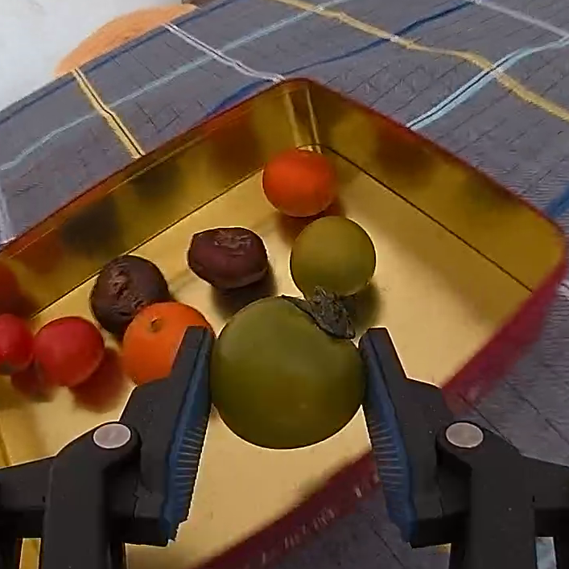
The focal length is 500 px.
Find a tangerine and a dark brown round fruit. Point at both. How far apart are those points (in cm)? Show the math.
Tangerine: pixel (298, 181), depth: about 23.5 cm
Dark brown round fruit: pixel (231, 257), depth: about 21.5 cm
Gap across the image: about 4.6 cm
Depth gap = 23.5 - 21.5 = 2.0 cm
Total distance = sqrt(gap across the image^2 + depth gap^2) = sqrt(4.6^2 + 2.0^2) = 5.0 cm
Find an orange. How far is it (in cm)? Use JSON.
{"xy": [150, 341], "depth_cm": 18.3}
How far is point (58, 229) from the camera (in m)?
0.229
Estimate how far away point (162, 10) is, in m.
1.021
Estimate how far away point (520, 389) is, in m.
0.168
